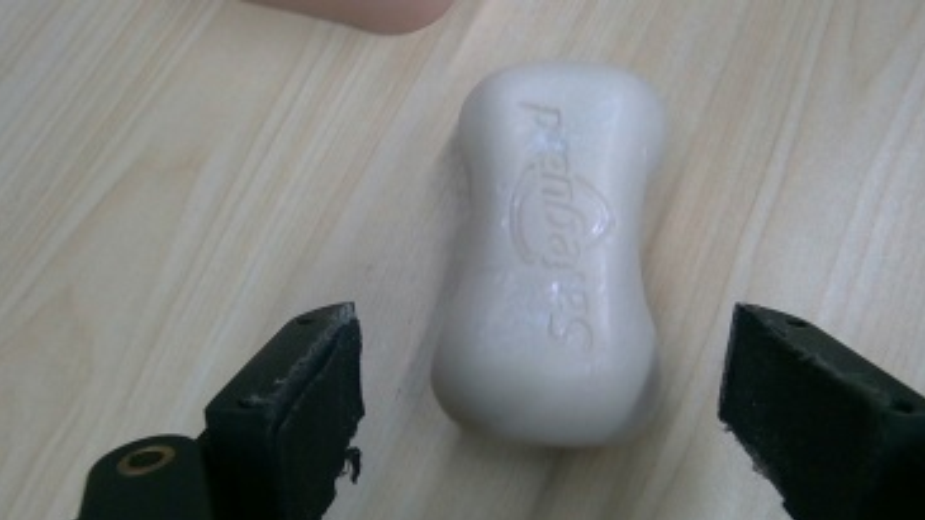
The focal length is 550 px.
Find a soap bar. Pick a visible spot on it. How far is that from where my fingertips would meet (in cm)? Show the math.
Where the fingertips would meet: pixel (541, 341), depth: about 11.4 cm
Soap bar: pixel (548, 249), depth: about 11.6 cm
Ahead = object depth - fingertip depth = 11.6 - 11.4 = 0.2 cm
Right of the fingertips: about 0.2 cm
Down from the fingertips: about -1.9 cm
Straight-line distance = sqrt(ahead^2 + right^2 + down^2) = sqrt(0.2^2 + 0.2^2 + (-1.9)^2) = 1.9 cm
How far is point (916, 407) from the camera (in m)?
0.065
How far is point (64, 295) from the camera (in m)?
0.159
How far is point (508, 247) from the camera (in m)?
0.117
